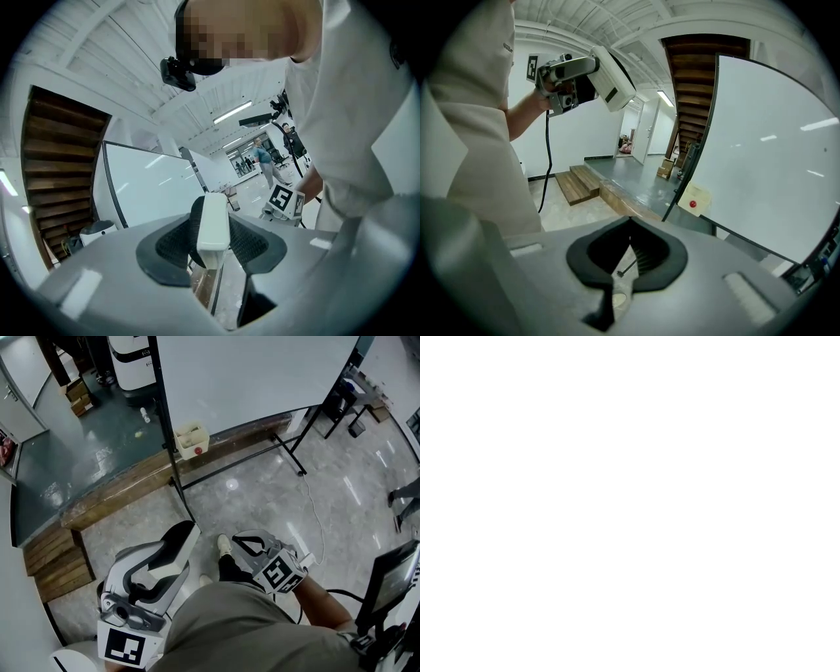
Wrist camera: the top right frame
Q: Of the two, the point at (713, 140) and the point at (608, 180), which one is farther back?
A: The point at (608, 180).
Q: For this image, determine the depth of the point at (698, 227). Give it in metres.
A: 0.97 m.
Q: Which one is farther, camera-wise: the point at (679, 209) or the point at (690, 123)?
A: The point at (690, 123).
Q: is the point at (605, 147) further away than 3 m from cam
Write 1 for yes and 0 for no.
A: 0
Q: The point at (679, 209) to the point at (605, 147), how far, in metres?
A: 2.15 m.
